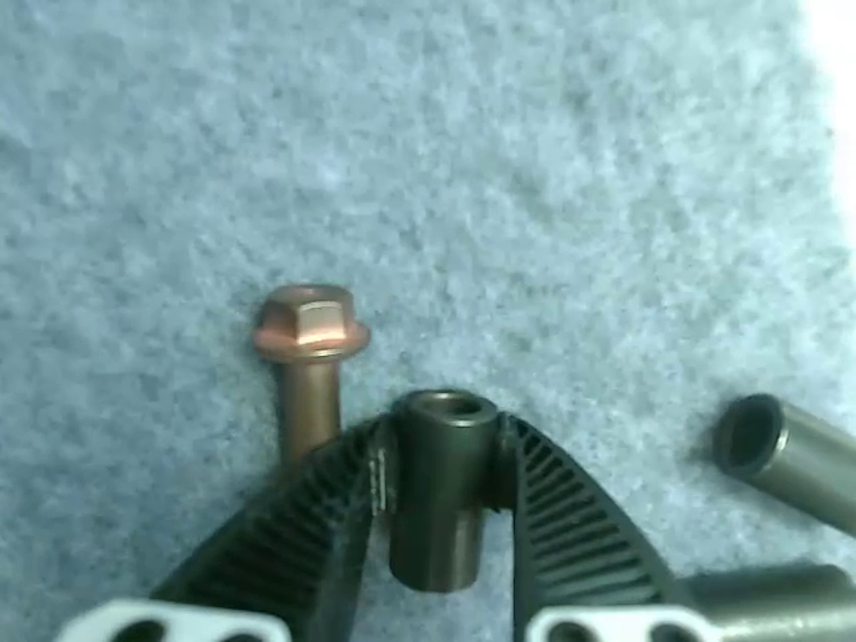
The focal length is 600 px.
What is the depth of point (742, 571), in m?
0.129
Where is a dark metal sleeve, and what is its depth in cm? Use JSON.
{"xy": [771, 444], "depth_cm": 10.9}
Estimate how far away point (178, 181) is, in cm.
10.8
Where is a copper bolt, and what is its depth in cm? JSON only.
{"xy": [310, 331], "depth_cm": 10.4}
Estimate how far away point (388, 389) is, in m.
0.119
